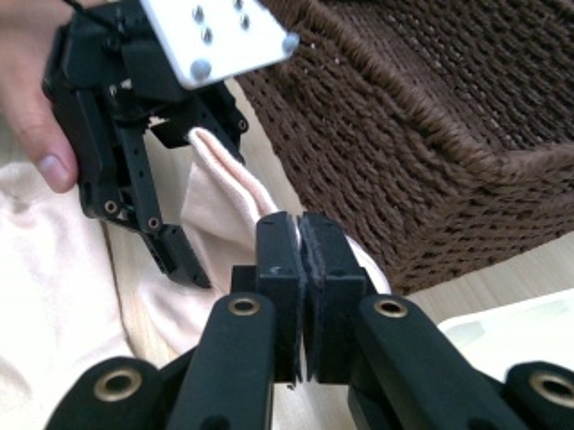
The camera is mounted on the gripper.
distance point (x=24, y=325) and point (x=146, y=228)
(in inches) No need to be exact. 3 in
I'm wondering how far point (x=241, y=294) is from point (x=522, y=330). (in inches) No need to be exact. 10 in
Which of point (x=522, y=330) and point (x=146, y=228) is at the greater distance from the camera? point (x=522, y=330)
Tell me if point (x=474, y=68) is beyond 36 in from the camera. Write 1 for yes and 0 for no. 0
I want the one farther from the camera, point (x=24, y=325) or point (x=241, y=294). point (x=24, y=325)
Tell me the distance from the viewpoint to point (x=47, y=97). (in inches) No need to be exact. 6 in
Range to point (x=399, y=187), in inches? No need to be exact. 8 in
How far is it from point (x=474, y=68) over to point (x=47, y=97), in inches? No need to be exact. 16 in
